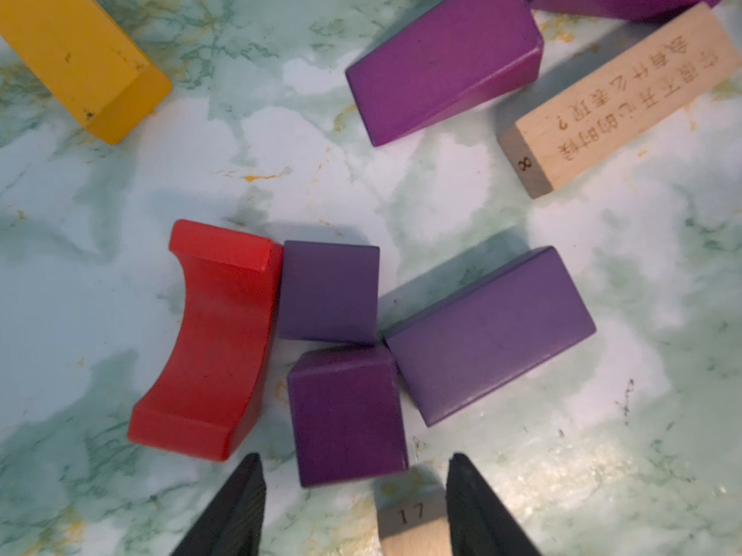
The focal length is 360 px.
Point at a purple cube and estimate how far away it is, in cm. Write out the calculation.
Location: (345, 412)
Edge pixels: (291, 421), (400, 407)
Size in the image = √((400 − 291)² + (421 − 407)²) = 110 px
Physical size ≈ 3.0 cm
Distance = focal length × physical size ÷ size in the image = 360 × 3.0 ÷ 110 = 9.8 cm
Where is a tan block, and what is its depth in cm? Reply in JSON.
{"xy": [416, 546], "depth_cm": 11.0}
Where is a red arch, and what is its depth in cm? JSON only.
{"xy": [211, 339], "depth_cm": 11.5}
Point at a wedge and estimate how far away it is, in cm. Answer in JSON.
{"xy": [442, 58], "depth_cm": 11.9}
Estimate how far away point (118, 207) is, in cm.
12.9
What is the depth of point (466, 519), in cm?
8.0
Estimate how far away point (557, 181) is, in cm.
11.7
